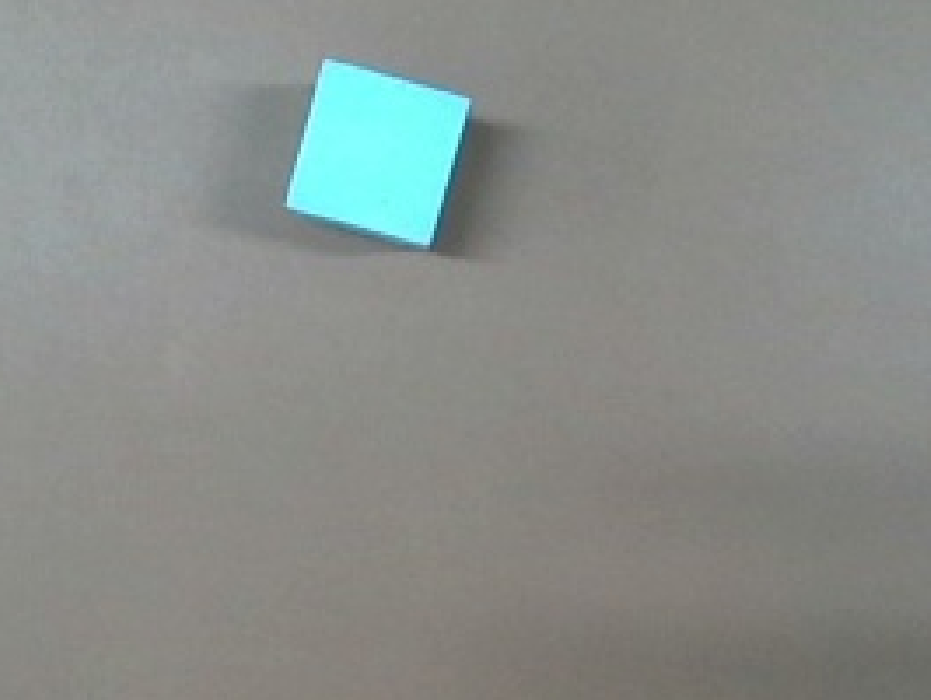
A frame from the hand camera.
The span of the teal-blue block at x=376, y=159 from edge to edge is 5.7 cm.
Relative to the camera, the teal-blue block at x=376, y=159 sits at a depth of 52.8 cm.
